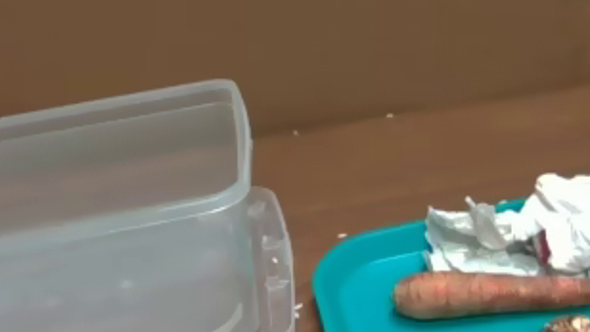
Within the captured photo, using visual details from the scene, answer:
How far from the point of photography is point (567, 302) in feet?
1.066

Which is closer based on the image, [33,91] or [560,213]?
[560,213]

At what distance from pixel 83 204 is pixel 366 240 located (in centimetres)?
22.3

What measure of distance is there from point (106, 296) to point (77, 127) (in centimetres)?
17.7

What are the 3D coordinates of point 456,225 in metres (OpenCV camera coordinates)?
(0.098, 0.036, 0.374)

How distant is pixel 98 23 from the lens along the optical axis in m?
0.561

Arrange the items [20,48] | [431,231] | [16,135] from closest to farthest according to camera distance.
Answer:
[431,231] → [16,135] → [20,48]

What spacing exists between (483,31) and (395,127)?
0.406 feet

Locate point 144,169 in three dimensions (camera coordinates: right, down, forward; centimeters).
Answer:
(-11.2, 0.3, 46.9)

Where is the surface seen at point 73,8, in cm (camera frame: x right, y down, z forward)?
(-19.2, -13.6, 55.4)

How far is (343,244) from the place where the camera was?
1.303 ft

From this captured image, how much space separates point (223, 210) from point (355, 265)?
130 mm

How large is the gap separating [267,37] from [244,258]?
1.007ft

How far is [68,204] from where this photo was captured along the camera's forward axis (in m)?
0.478

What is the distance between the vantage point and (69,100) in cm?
58.7

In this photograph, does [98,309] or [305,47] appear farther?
[305,47]

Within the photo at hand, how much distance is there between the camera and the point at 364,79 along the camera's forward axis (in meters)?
0.604

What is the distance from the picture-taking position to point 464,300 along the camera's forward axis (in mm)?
329

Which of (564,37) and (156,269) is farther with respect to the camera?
(564,37)

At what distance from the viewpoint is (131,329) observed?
1.088ft

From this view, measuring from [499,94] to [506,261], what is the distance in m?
0.306

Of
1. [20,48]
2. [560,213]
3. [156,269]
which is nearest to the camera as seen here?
[156,269]

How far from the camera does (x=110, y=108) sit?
0.450m
